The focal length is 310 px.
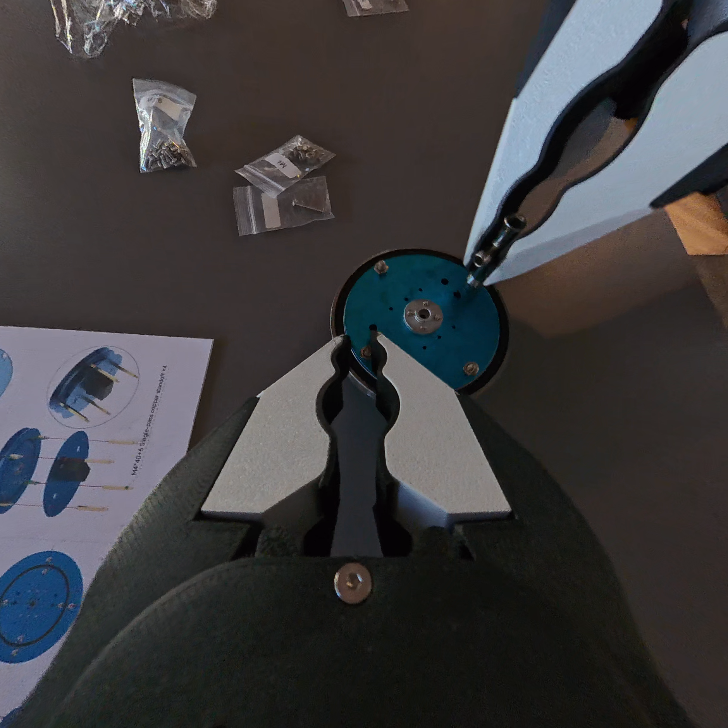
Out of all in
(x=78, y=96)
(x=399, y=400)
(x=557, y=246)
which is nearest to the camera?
(x=399, y=400)

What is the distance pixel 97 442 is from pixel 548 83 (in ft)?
0.812

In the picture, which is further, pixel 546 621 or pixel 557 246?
pixel 557 246

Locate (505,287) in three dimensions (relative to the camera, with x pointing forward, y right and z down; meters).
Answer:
(0.201, 0.091, -0.049)

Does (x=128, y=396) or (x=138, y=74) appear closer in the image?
(x=128, y=396)

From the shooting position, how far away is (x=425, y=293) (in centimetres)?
16.7

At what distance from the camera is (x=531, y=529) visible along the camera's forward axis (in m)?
0.061

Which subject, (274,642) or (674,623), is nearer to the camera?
(274,642)

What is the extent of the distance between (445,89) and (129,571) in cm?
36.2

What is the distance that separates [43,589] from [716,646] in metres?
0.298

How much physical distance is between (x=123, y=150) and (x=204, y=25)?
16.3cm

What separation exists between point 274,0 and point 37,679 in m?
0.512

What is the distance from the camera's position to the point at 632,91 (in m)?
0.113

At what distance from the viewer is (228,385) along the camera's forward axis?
0.172 m

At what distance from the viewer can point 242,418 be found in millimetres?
87

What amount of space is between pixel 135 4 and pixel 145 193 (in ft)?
0.504

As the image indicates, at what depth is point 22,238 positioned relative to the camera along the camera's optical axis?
0.655ft

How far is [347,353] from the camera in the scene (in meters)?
0.131

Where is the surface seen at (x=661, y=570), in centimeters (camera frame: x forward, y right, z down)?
(14.8, 14.1, 9.8)

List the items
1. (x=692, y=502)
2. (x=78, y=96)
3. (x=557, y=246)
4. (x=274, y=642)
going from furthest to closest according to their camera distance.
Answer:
(x=78, y=96)
(x=692, y=502)
(x=557, y=246)
(x=274, y=642)

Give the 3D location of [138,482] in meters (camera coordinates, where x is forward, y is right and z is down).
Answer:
(0.153, -0.111, 0.059)

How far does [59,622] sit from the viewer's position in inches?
5.20

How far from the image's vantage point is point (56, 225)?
204mm
